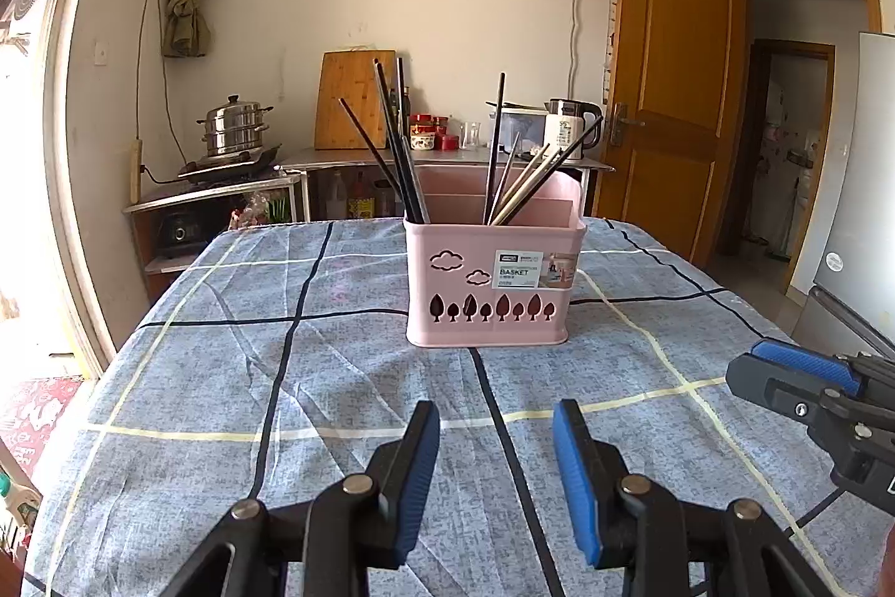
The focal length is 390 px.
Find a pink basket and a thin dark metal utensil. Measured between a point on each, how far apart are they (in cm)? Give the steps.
Pink basket: at (480, 284), depth ≈ 31.2 cm
Thin dark metal utensil: at (490, 202), depth ≈ 31.9 cm
Offset across the image ≈ 7.1 cm
Depth offset = 31.9 - 31.2 = 0.7 cm
Straight-line distance = √(offset across the image² + depth offset²) = √(7.1² + 0.7²) = 7.1 cm
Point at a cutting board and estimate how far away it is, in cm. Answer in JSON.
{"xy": [348, 72], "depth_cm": 126.8}
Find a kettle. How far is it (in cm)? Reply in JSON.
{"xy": [567, 115], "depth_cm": 122.0}
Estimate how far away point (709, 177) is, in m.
1.594
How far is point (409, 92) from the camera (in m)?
1.416
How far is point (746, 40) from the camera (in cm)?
123.1
